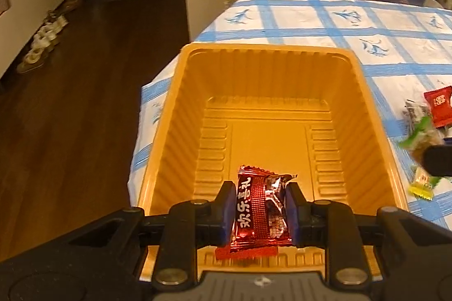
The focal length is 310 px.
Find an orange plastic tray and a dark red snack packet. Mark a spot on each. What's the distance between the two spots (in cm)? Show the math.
Orange plastic tray: at (373, 117), depth ≈ 29.4 cm
Dark red snack packet: at (260, 209), depth ≈ 14.7 cm
Difference in the image plane ≈ 12.1 cm
Depth difference = 29.4 - 14.7 = 14.7 cm
Total distance = sqrt(difference in the image plane^2 + depth difference^2) = sqrt(12.1^2 + 14.7^2) = 19.0 cm
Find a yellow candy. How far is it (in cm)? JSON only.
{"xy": [424, 185], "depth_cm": 30.1}
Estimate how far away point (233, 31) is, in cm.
51.5
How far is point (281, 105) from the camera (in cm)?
39.2
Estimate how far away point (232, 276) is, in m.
0.060
